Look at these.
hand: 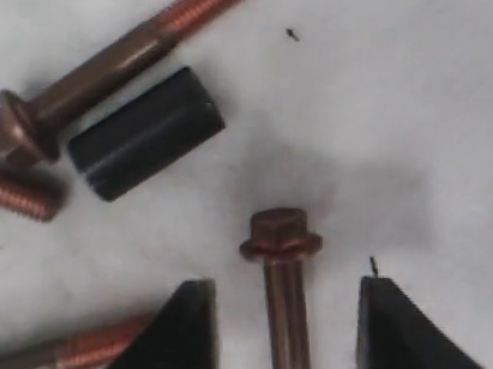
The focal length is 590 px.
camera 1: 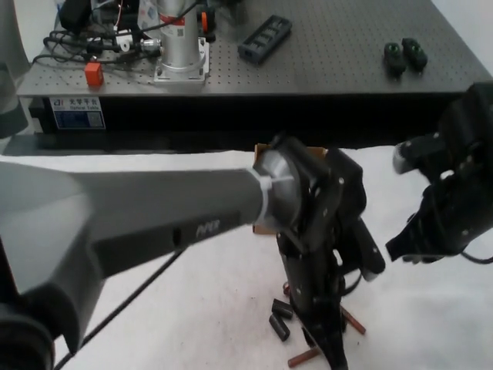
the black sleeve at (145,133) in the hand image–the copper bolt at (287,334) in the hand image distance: 5.9 cm
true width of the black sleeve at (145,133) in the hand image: 1.6 cm
